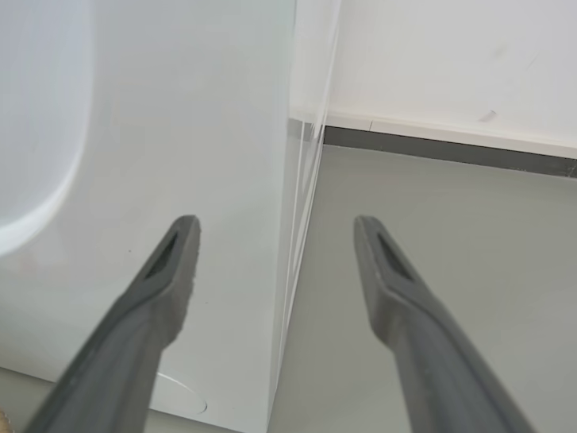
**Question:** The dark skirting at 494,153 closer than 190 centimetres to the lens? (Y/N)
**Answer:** Y.

